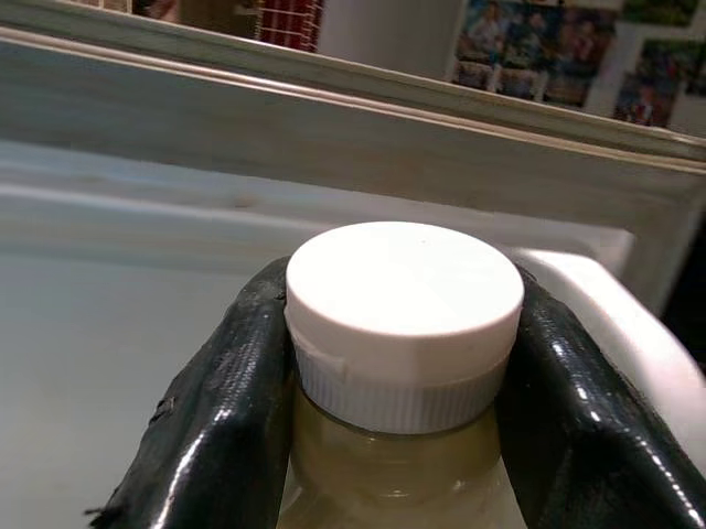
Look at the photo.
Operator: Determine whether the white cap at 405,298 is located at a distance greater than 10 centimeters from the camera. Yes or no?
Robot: no
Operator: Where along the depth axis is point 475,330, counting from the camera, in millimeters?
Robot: around 60 millimeters
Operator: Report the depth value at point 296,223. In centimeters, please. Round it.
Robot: around 14 centimeters
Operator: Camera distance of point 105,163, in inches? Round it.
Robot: around 5 inches
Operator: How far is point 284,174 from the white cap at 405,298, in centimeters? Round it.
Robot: around 9 centimeters
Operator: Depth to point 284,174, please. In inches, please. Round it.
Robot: around 5 inches
